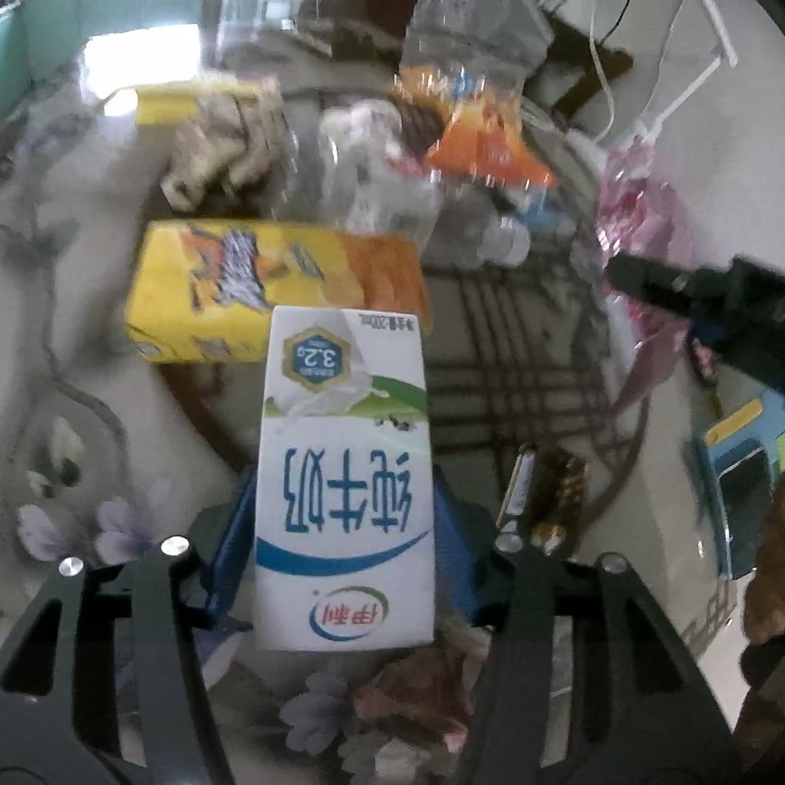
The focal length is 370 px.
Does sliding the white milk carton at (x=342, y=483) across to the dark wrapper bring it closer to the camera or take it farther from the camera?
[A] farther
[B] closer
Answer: [A]
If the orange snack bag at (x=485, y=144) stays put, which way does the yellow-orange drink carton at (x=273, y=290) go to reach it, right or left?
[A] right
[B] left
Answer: [A]
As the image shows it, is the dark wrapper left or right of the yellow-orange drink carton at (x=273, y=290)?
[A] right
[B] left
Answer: [A]
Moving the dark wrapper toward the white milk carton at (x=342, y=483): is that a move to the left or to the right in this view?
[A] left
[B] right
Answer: [A]
